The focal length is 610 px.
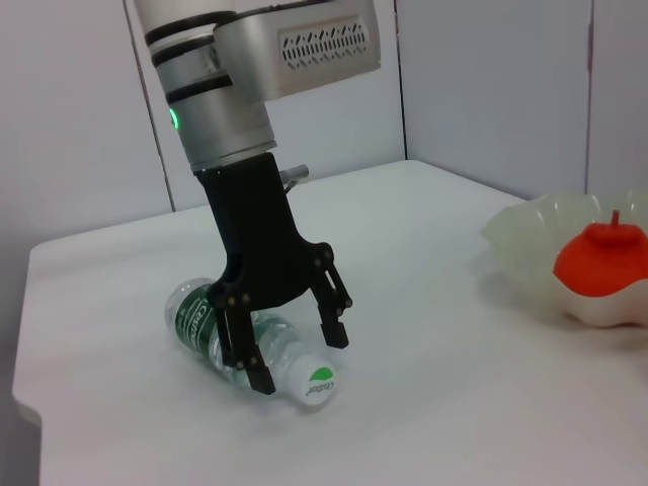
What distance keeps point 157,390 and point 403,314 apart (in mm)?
220

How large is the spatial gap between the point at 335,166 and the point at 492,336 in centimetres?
56.4

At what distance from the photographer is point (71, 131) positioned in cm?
82.4

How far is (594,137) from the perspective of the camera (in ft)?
2.20

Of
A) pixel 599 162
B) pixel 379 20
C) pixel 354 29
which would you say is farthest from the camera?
pixel 379 20

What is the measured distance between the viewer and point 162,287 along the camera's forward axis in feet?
2.21

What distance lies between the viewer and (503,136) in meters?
0.81

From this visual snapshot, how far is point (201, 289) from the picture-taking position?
50.4 centimetres

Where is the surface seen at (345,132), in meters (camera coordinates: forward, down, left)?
(1.001, -0.184, -0.024)

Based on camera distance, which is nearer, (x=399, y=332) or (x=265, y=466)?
(x=265, y=466)

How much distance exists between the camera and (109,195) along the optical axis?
875mm

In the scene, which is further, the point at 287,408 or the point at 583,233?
the point at 583,233

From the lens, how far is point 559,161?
28.74 inches

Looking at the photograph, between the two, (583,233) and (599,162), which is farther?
(599,162)

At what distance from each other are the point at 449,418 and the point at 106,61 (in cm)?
65.2

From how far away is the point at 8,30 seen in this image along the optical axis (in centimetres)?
75.6

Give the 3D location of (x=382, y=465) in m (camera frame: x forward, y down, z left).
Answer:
(0.382, 0.137, -0.032)

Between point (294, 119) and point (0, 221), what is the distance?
437 mm

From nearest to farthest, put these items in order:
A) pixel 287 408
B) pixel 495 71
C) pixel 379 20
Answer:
1. pixel 287 408
2. pixel 495 71
3. pixel 379 20

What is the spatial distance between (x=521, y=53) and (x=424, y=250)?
0.27m

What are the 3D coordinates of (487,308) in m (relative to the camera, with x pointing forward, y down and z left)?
(0.548, 0.057, -0.140)

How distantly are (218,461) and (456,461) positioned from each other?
0.501 ft

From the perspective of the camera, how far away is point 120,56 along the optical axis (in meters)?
0.82
